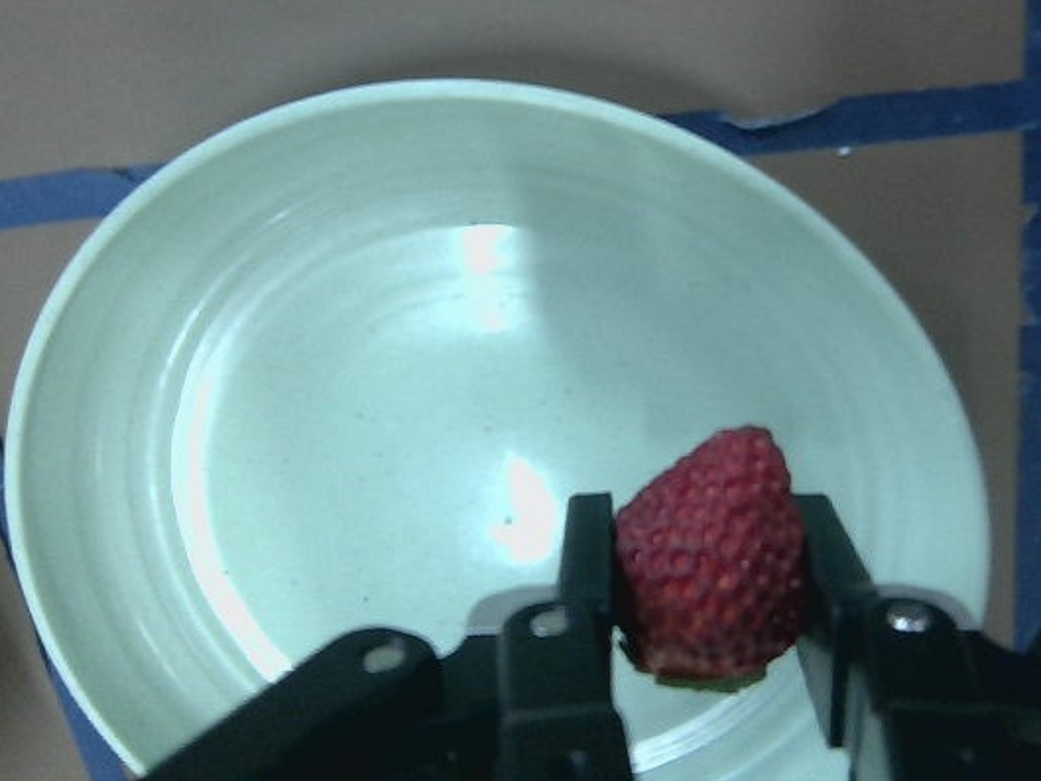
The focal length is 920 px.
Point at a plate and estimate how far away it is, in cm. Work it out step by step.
Location: (406, 315)
Endpoints: (8, 473), (906, 306)
Apparent size = sqrt((906 - 8)**2 + (473 - 306)**2) = 913 px
Actual size ~ 17.7 cm
Distance from the camera = focal length * actual size / apparent size = 920 * 17.7 / 913 = 17.8 cm
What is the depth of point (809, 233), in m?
0.161
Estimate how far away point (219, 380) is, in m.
0.193
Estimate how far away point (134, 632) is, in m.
0.204
